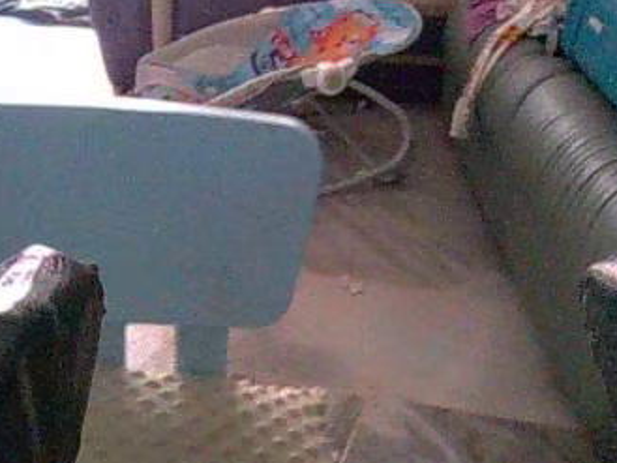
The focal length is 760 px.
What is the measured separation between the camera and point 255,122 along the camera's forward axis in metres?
0.57

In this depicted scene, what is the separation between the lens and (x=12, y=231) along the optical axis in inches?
23.07

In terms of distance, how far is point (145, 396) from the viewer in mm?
614

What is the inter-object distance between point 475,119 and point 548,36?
0.655ft

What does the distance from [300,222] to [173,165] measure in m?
0.11

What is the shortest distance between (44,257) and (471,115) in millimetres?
1451

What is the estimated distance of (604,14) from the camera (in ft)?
3.86

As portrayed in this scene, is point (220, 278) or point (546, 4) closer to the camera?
point (220, 278)

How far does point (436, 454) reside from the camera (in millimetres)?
1095

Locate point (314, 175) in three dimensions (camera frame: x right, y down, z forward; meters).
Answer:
(0.005, -0.043, 0.591)

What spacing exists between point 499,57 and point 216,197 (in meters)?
0.99

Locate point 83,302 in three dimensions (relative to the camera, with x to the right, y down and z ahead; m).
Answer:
(-0.028, 0.009, 0.092)

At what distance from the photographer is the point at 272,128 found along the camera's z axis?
576 millimetres

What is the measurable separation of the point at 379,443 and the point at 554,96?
616 mm

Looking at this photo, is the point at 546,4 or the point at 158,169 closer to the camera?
the point at 158,169

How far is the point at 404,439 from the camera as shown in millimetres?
1112

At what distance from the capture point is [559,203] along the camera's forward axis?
1.11 metres

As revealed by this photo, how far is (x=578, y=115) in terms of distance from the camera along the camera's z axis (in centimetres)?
115.8

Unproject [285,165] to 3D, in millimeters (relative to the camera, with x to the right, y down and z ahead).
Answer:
(-17, -50, 586)

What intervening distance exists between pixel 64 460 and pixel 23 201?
0.53 m
